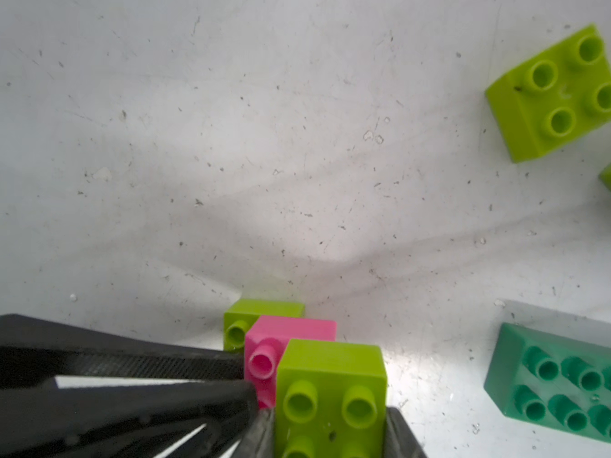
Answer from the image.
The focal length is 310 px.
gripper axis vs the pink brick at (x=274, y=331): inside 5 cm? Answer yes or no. Yes.
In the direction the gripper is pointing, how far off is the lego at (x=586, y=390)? 1.9 cm.
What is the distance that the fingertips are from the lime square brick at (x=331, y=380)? 2.0 cm.
